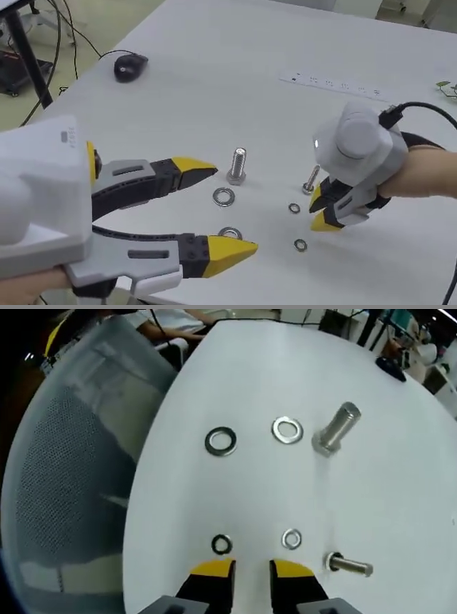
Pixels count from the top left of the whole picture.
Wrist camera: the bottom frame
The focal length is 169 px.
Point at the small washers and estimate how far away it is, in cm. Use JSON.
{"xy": [222, 545], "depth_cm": 14.2}
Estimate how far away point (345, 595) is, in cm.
12.3
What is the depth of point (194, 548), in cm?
14.1
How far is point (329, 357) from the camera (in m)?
0.217
